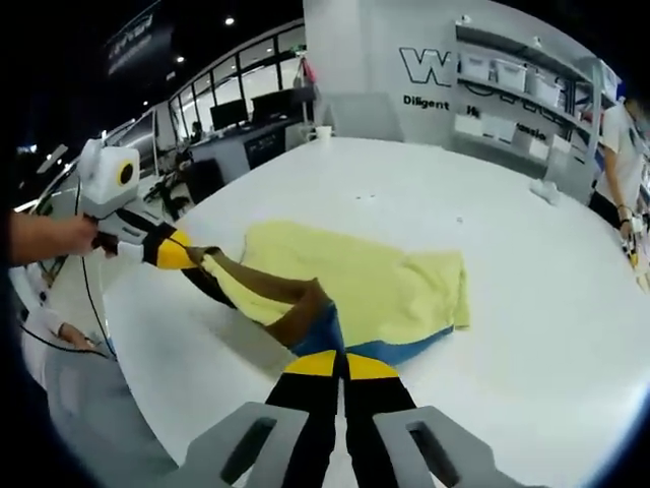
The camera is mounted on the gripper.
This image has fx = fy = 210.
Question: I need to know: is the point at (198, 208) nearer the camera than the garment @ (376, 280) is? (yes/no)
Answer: No

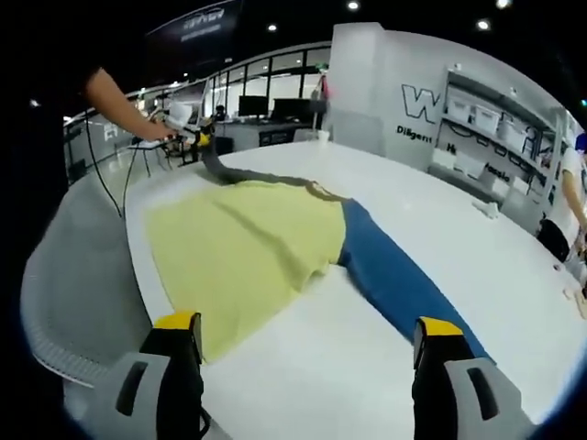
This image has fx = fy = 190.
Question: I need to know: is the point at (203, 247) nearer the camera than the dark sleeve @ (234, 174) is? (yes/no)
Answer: Yes

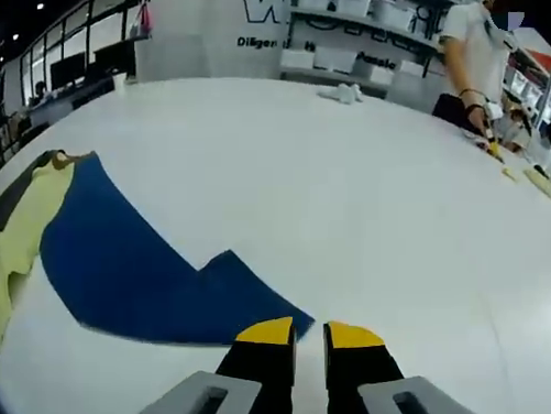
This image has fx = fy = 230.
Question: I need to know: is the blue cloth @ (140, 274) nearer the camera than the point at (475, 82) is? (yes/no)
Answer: Yes

